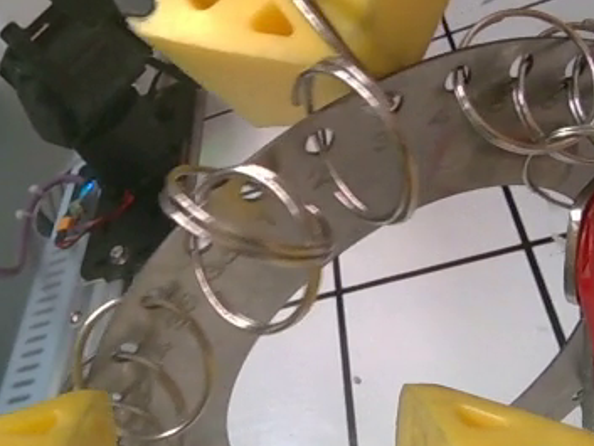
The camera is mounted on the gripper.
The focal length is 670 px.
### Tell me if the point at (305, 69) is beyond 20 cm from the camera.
no

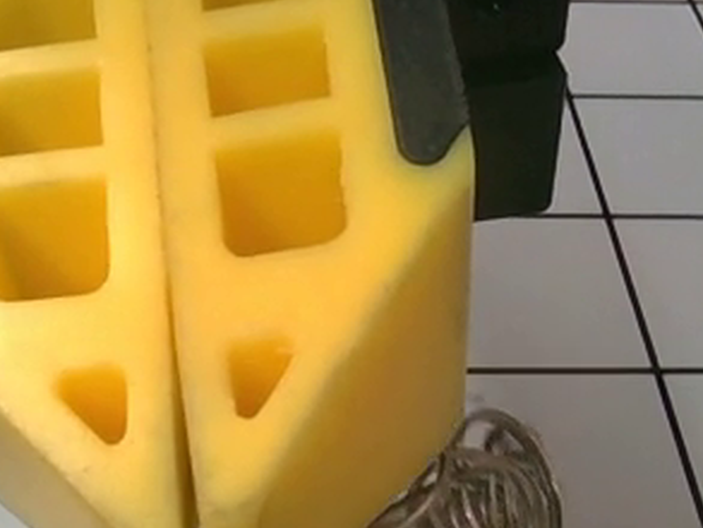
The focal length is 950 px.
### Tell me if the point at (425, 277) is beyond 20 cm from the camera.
no

